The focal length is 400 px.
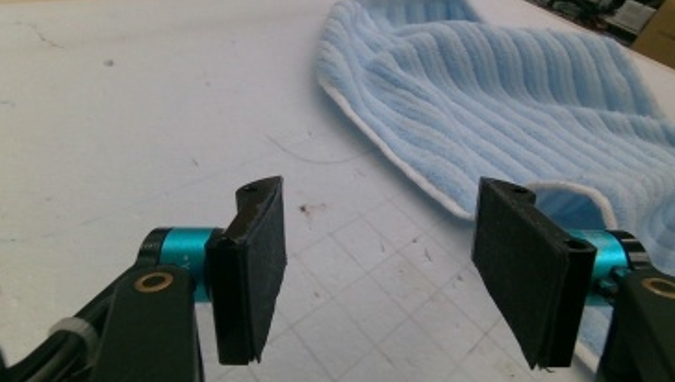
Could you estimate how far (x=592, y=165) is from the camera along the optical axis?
0.26 meters

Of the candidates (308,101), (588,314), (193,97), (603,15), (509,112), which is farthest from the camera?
(603,15)

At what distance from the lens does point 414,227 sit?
19.0 centimetres

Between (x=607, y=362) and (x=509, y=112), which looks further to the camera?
(x=509, y=112)

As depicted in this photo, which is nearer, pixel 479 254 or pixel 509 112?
pixel 479 254

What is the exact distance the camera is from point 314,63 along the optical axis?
288mm

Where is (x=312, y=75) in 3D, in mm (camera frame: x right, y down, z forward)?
(-17, -79, 276)

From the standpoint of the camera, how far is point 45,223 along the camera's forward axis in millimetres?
152

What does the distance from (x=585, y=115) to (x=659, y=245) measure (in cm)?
12.6

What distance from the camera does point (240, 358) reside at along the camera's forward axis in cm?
7.3

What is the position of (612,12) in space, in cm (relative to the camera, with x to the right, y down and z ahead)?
(202.3, -131.6, 290.6)

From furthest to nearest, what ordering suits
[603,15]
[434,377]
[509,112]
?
[603,15] > [509,112] > [434,377]

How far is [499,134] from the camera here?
266mm

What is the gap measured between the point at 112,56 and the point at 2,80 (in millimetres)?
57

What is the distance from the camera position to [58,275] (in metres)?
0.14

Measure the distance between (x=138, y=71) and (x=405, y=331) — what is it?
208mm

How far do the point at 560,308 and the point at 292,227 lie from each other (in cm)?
12.1

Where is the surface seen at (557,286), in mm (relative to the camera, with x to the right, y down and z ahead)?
(38, 17, 69)

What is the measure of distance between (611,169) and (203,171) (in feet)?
0.82

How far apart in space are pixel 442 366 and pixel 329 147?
0.12 meters

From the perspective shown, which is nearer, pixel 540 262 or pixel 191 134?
pixel 540 262

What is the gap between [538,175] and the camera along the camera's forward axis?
0.24 meters

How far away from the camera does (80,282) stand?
13.9cm
